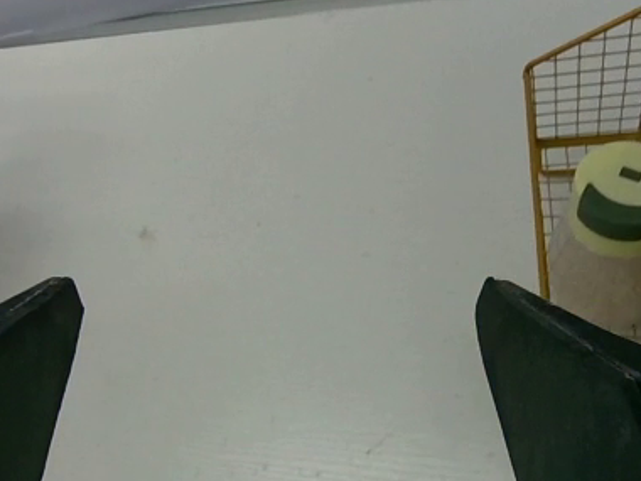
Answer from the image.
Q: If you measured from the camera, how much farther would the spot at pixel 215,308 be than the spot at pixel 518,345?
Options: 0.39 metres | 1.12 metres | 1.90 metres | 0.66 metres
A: 0.39 metres
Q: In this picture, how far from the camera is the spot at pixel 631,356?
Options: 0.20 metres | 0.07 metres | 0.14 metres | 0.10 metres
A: 0.10 metres
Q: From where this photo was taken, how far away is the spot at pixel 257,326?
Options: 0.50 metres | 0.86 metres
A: 0.50 metres
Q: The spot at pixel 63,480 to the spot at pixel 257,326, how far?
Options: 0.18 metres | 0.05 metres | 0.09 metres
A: 0.18 metres
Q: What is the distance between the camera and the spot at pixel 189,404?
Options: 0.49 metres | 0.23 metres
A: 0.49 metres
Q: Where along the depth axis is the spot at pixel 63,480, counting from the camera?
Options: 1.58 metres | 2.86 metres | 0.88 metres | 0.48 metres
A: 0.48 metres
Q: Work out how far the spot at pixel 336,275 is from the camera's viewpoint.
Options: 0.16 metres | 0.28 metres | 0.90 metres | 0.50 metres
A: 0.50 metres
